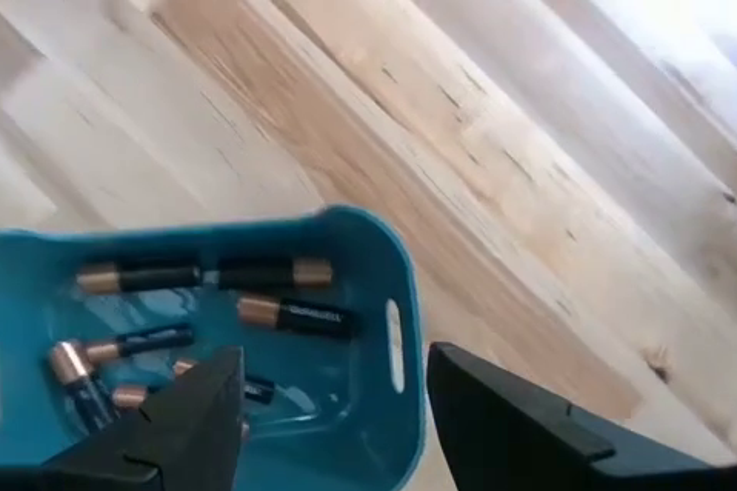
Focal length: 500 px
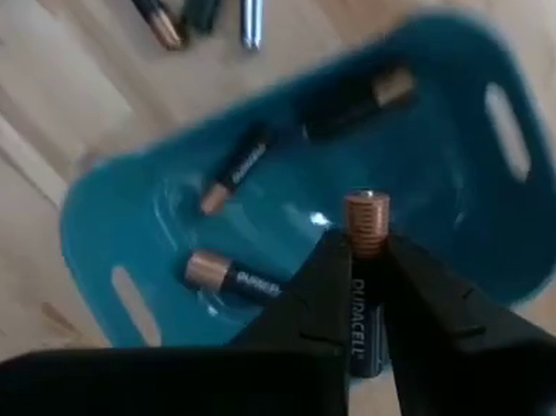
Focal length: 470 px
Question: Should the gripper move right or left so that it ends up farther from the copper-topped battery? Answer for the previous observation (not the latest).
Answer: right

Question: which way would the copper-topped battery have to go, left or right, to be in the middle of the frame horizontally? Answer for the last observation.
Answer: left

